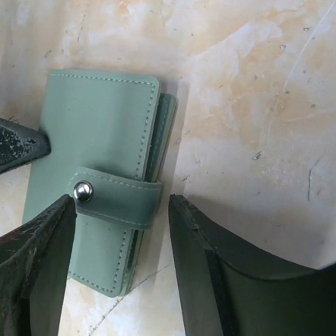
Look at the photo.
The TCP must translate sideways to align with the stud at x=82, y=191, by 2.0 centimetres left.
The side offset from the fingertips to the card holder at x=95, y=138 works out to 1.4 centimetres left.
